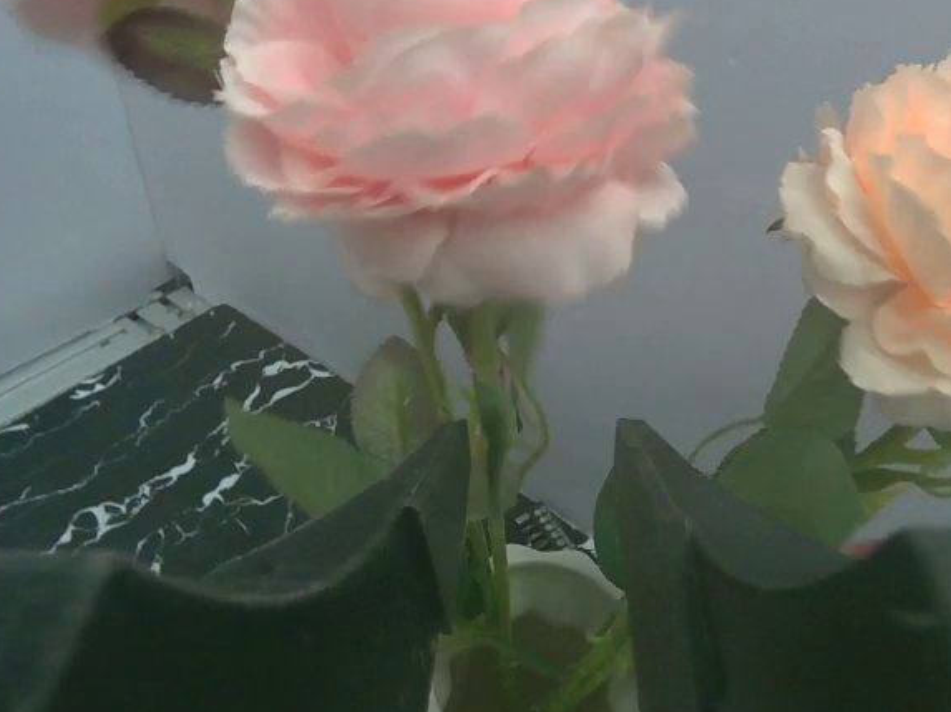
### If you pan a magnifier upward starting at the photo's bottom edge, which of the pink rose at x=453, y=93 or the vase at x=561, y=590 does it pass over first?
the vase

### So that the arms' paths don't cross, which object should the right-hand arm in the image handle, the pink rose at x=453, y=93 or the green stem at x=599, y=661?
the green stem

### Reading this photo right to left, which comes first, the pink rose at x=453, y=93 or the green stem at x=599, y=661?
the green stem

